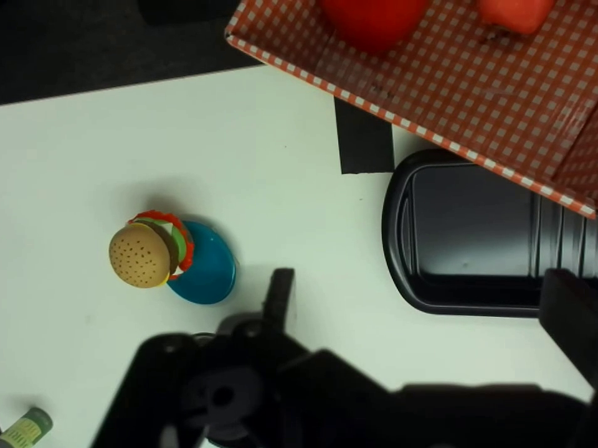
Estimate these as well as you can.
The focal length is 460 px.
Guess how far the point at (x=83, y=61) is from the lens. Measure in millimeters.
1346 mm
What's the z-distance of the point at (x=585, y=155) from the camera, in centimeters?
29.5 cm
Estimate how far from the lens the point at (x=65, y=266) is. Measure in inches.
22.8 in
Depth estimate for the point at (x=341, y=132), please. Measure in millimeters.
416 mm
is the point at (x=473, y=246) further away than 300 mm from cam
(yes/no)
Yes
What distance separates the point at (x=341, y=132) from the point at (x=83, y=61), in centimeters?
119.7 cm
